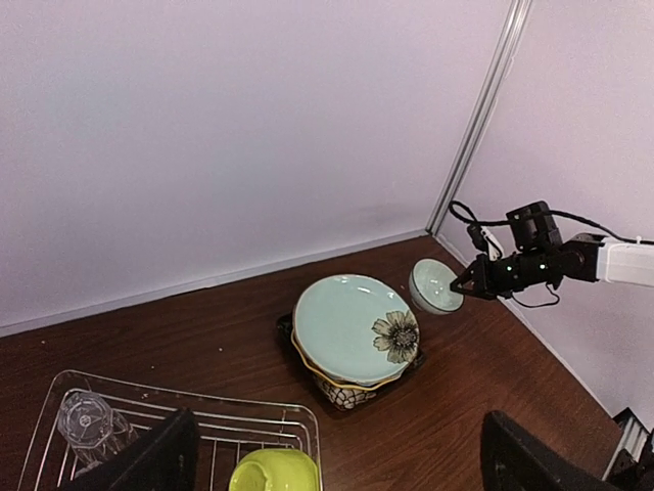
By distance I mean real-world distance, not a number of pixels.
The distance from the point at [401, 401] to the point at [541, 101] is 674 mm.
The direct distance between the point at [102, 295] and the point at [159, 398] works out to 226 mm.
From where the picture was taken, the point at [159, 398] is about 411 mm away.
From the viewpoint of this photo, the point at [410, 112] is 638 mm away.
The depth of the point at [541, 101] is 613 mm.
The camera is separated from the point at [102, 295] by 503 mm.
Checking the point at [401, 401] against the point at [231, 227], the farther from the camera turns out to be the point at [231, 227].
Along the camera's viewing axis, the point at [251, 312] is 573 mm out.
